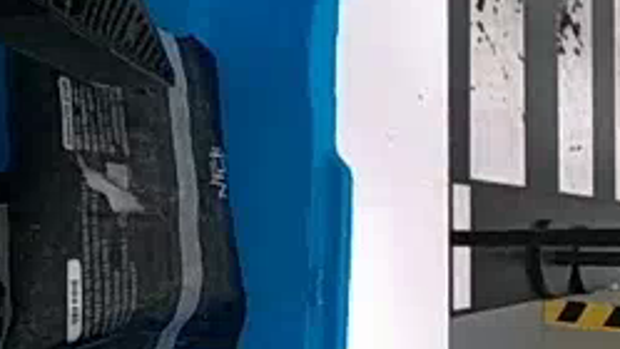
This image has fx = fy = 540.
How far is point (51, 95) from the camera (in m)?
0.158
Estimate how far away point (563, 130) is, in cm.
242.3
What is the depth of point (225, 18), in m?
0.236
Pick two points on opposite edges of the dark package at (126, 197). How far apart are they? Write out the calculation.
Physical size ~ 7.7 cm
Edges: (10, 202), (226, 193)
Size in pixels = sqrt((226 - 10)**2 + (202 - 193)**2) = 216 px
